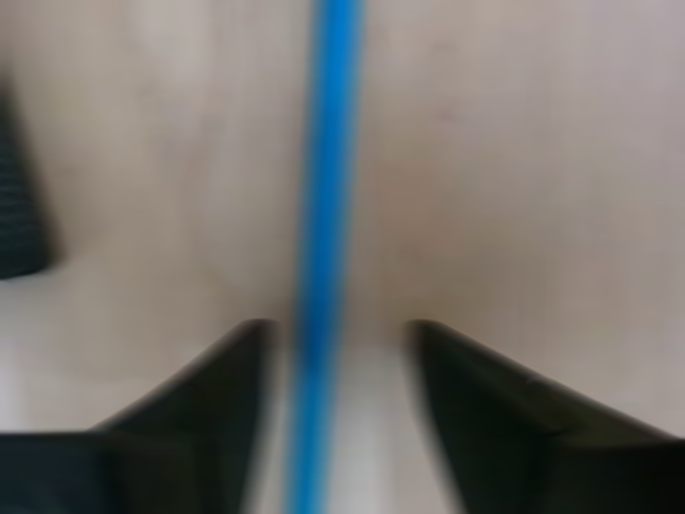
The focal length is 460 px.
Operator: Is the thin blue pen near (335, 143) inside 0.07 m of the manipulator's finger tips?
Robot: Yes
